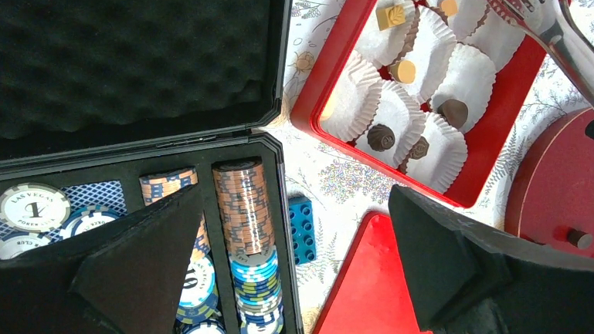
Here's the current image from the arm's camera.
Q: In which direction, right or left, would the black case at (130,52) travel across the frame if it were taken away from the middle?
A: Left
Q: If the right half of the photo were blacked out, could you still see the part of the black case at (130,52)?
A: Yes
